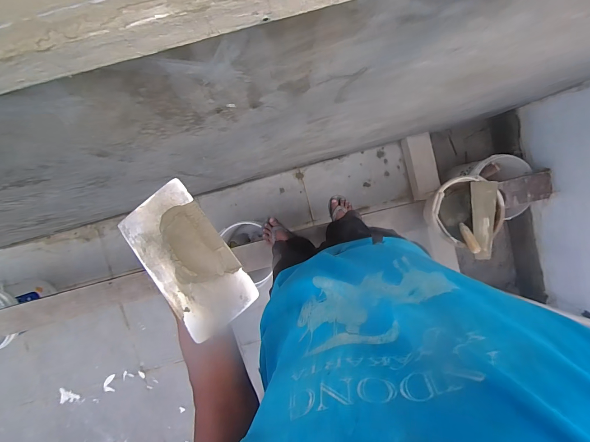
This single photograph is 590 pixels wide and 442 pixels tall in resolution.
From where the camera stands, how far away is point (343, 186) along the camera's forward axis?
1654mm

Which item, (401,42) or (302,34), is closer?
(302,34)

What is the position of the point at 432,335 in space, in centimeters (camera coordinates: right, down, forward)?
(9.9, 8.3, 22.4)

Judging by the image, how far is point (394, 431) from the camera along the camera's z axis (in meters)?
0.182

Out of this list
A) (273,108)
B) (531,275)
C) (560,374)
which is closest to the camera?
(560,374)

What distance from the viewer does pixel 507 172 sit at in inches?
57.10

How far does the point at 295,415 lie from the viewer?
226 millimetres

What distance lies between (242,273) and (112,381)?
5.906 ft

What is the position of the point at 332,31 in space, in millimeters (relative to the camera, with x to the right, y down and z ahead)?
(33, -167, 272)

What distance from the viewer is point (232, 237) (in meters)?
1.564

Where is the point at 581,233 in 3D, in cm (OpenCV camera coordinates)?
(122.8, 5.5, 132.5)

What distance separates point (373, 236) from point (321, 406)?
336 mm

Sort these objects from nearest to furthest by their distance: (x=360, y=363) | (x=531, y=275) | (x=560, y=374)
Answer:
1. (x=560, y=374)
2. (x=360, y=363)
3. (x=531, y=275)

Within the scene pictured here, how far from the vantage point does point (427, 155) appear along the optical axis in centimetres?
154.8

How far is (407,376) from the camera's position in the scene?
0.216 m

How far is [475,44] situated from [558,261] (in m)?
1.489

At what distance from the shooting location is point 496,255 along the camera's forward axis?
1685mm

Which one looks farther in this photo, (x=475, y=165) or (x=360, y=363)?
(x=475, y=165)

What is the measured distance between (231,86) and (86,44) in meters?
0.176

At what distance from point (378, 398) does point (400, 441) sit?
3.3 centimetres

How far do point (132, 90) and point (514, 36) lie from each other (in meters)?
0.496

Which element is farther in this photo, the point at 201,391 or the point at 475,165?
the point at 475,165

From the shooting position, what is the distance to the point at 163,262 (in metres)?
0.334
